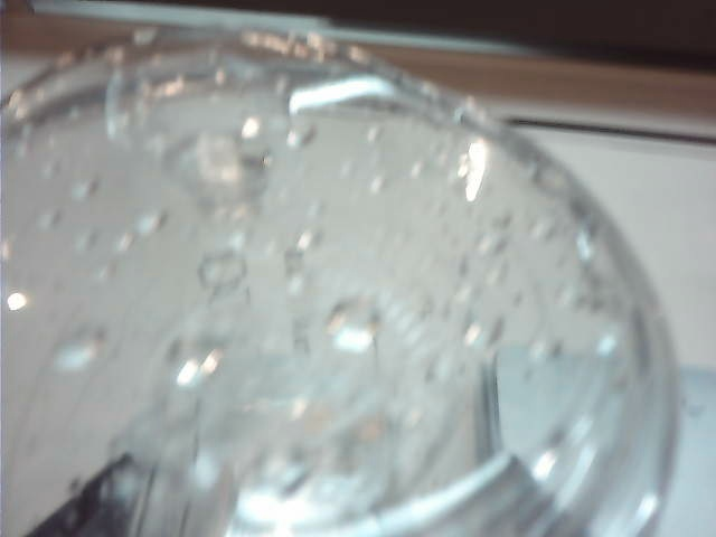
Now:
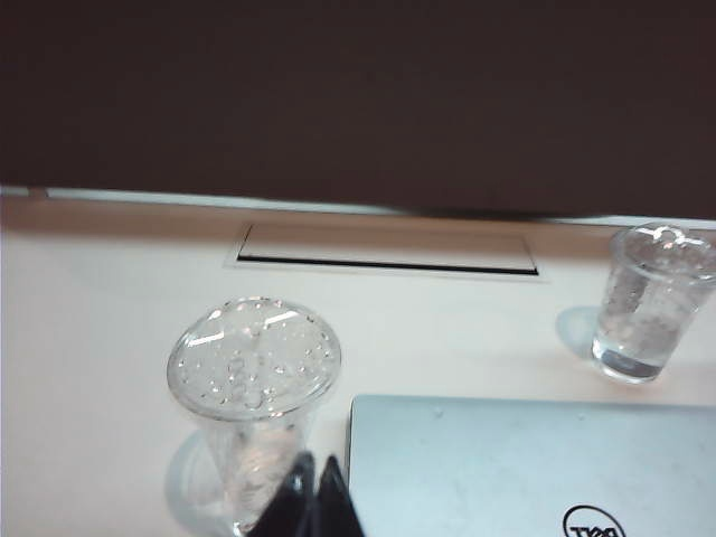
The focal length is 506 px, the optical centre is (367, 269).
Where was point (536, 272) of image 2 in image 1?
out of view
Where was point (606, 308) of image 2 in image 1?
out of view
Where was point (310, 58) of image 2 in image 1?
out of view
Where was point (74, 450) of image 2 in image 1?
out of view
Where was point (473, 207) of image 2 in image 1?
[664, 39]
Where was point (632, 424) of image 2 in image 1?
out of view
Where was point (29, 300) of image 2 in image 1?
out of view
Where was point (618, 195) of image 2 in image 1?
out of view
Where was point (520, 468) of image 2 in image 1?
out of view
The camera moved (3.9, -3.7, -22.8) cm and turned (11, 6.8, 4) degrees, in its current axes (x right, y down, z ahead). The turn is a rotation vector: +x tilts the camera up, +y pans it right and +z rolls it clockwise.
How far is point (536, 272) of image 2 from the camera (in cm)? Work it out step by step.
In image 1: out of view, so can't triangulate
Depth by eye ≈ 64.1 cm
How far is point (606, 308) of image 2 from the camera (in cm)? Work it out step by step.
In image 1: out of view, so can't triangulate
Depth by eye ≈ 47.2 cm
